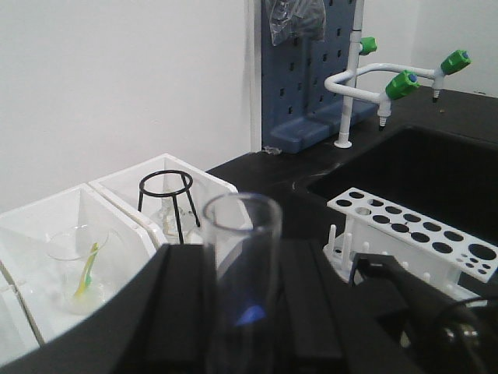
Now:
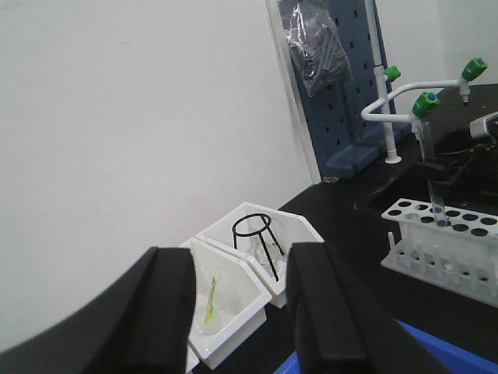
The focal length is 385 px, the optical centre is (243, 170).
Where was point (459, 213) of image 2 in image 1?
[419, 220]
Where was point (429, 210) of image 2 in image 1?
[385, 209]
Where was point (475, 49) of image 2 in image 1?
[446, 50]
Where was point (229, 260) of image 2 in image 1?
[125, 224]
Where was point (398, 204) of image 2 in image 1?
[349, 194]
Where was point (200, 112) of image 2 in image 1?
[130, 22]
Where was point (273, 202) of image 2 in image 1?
[203, 163]
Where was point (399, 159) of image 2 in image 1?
[349, 144]
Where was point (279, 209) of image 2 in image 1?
[207, 171]
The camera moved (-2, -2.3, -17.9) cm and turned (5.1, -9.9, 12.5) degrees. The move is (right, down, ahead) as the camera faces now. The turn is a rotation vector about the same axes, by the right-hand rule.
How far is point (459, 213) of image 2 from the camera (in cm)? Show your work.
In image 1: (419, 220)
Lens distortion: small
With the camera's turn undone = (419, 220) rotated by (-5.1, 9.9, -12.5) degrees = (521, 210)
Disparity in x = 521 - 459 = 62 px
Pixels from centre = 521 - 243 = 278 px
Depth = (focal length * move right - pixels from centre * move ahead) / disparity = (385 * (-2) - 278 * (-17.9)) / 62 = (-770 - (-4976.2)) / 62 = 4206.2 / 62 = 67.8 cm
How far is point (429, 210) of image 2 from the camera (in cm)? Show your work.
In image 1: (385, 209)
Lens distortion: small
With the camera's turn undone = (385, 209) rotated by (-5.1, 9.9, -12.5) degrees = (478, 206)
Disparity in x = 478 - 429 = 49 px
Pixels from centre = 478 - 243 = 235 px
Depth = (focal length * move right - pixels from centre * move ahead) / disparity = (385 * (-2) - 235 * (-17.9)) / 49 = (-770 - (-4206.5)) / 49 = 3436.5 / 49 = 70.1 cm
